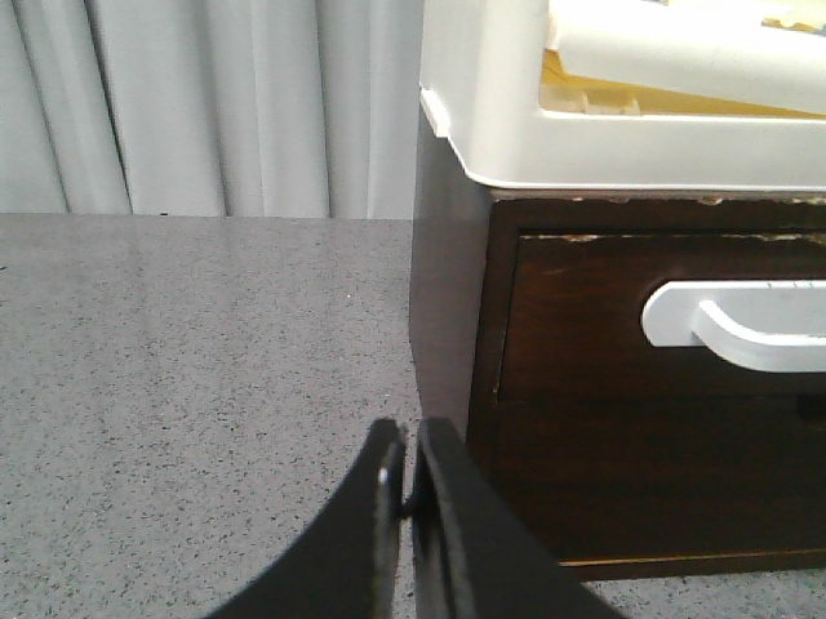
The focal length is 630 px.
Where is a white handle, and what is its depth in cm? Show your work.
Location: (736, 329)
Endpoints: (733, 281), (733, 364)
Apparent span = 364 - 281 = 83 px
Actual span ≈ 3.4 cm
Distance = focal length × actual span / apparent span = 630 × 3.4 / 83 = 25.8 cm
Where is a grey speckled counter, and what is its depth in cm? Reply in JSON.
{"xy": [195, 388], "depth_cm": 46.2}
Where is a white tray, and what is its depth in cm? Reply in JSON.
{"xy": [516, 116], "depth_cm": 22.9}
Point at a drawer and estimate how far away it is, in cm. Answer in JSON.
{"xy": [607, 413], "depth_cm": 28.4}
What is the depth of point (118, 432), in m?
0.418
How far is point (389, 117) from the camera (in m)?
0.705
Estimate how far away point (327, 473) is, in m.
0.393
